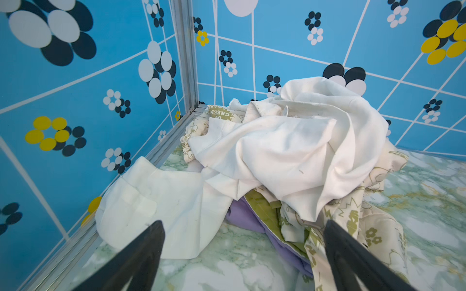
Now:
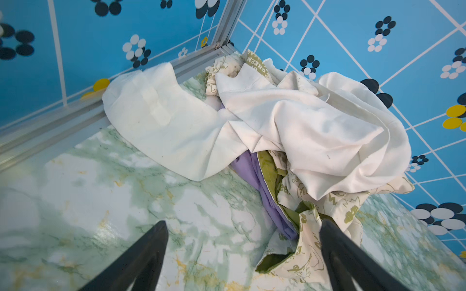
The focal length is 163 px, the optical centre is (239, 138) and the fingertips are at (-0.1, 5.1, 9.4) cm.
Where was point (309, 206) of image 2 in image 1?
[310, 232]
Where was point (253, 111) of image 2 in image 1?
[227, 157]
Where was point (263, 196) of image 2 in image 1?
[271, 238]
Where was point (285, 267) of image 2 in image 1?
out of view
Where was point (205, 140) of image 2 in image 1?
[192, 209]
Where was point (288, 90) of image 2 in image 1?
[250, 123]
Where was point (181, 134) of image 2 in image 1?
[171, 214]
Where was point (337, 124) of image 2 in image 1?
[297, 134]
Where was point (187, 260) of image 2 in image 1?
out of view
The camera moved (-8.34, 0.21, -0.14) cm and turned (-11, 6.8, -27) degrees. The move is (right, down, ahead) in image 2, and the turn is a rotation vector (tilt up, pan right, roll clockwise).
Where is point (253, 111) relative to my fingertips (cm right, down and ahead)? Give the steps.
Same point in image 1: (227, 157)
Lens distortion: small
With the camera's turn undone = (227, 157) rotated by (11, -6.8, 27) degrees = (208, 115)
Shift in x = 208 − 253 = -45 px
Pixels from centre = 208 − 239 = -31 px
Depth = (focal length × move right − pixels from centre × move ahead) ÷ shift = (163 × (-8.34) − (-31) × (-0.14)) ÷ (-45) = (-1359.42 − 4.34) ÷ (-45) = -1363.76 ÷ (-45) = 30.3 cm
Right of the camera ≈ 2.6 cm
Down from the camera ≈ -4.7 cm
From the fingertips = (right, down, depth) − fingertips = (2.6, -4.7, 30.3) − (-0.1, 5.1, 9.4) = (2.7, -9.8, 20.9) cm
Between the fingers? no
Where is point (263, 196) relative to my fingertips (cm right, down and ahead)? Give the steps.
Same point in image 1: (271, 238)
Lens distortion: small
With the camera's turn undone = (271, 238) rotated by (11, -6.8, 27) degrees = (213, 199)
Shift in x = 213 − 263 = -50 px
Pixels from centre = 213 − 239 = -26 px
Depth = (focal length × move right − pixels from centre × move ahead) ÷ shift = (163 × (-8.34) − (-26) × (-0.14)) ÷ (-50) = (-1359.42 − 3.64) ÷ (-50) = -1363.06 ÷ (-50) = 27.3 cm
Right of the camera ≈ 4.1 cm
Down from the camera ≈ 9.1 cm
From the fingertips = (right, down, depth) − fingertips = (4.1, 9.1, 27.3) − (-0.1, 5.1, 9.4) = (4.2, 4.0, 17.9) cm
Between the fingers? no
